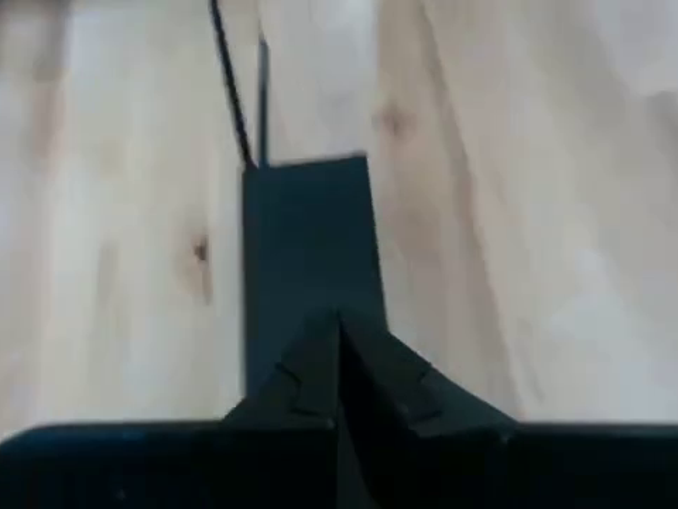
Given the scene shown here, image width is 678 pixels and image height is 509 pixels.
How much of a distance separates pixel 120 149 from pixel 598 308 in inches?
9.34

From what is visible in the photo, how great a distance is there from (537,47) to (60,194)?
257 millimetres

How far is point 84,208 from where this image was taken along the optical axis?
8.78 inches

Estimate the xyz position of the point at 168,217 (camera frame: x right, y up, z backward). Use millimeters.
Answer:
(-84, 18, -218)

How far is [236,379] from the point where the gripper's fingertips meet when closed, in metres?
0.098

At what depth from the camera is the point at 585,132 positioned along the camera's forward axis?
0.221 metres

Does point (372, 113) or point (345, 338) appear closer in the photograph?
point (345, 338)

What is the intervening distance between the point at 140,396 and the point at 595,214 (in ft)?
0.692

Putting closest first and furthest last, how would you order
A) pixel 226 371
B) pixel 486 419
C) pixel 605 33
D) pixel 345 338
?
1. pixel 486 419
2. pixel 345 338
3. pixel 226 371
4. pixel 605 33

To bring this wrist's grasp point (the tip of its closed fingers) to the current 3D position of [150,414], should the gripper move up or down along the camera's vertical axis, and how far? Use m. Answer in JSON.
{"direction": "down", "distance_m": 0.050}

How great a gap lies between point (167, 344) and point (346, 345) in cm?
13.5

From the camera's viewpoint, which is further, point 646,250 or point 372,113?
point 372,113

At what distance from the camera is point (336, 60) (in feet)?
0.800

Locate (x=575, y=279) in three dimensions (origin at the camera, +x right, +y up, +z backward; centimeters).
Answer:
(9.7, -1.0, -19.7)

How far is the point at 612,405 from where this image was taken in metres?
0.180

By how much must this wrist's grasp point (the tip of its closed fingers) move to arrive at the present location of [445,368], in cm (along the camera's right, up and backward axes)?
(4.1, -2.8, -7.7)

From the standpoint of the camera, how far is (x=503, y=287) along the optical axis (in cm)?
19.7

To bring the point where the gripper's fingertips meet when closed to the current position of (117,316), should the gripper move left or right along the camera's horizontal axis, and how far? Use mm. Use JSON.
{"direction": "left", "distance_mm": 103}

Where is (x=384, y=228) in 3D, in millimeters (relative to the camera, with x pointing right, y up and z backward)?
(20, 12, -209)

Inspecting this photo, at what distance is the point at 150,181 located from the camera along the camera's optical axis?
0.226 meters

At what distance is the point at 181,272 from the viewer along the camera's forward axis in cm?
20.8

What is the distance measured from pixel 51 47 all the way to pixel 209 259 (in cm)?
18.1

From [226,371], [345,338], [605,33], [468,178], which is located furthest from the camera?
[605,33]

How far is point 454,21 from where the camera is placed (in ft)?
0.813

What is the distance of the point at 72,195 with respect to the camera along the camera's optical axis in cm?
22.6

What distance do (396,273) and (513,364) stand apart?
5.8cm

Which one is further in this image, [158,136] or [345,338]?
[158,136]
